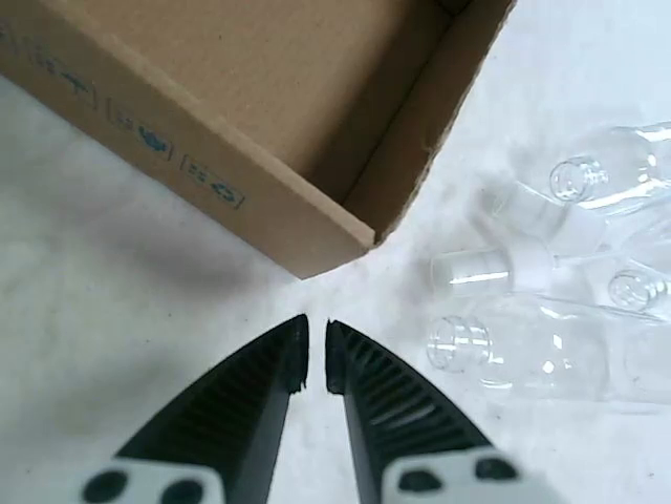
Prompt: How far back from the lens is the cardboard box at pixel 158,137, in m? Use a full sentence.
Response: The cardboard box at pixel 158,137 has a depth from the camera of 0.135 m.

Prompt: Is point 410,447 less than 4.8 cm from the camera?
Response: no

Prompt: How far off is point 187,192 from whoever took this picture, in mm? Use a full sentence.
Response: Point 187,192 is at a depth of 162 mm.

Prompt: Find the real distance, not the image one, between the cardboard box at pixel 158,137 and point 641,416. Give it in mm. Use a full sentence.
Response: The Euclidean distance from the cardboard box at pixel 158,137 to point 641,416 measures 250 mm.

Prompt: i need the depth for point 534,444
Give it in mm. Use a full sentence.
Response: In camera coordinates, point 534,444 has a depth of 206 mm.

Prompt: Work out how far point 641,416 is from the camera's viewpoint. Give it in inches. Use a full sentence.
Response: In camera coordinates, point 641,416 has a depth of 9.2 in.

